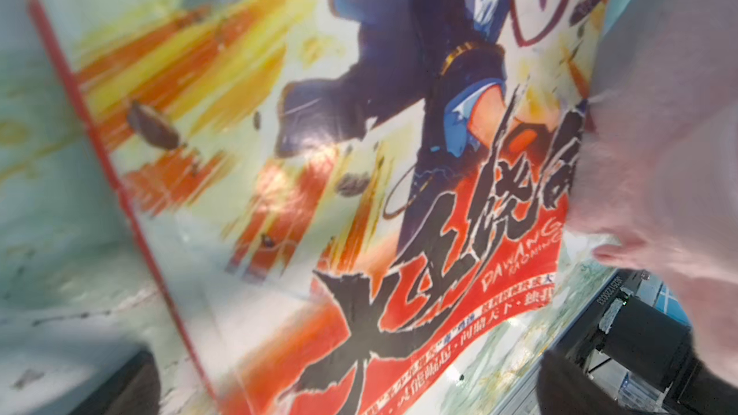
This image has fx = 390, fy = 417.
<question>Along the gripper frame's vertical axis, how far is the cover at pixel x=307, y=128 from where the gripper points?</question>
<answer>Up 5.4cm.</answer>
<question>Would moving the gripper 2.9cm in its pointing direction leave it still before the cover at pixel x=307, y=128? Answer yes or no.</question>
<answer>No.</answer>
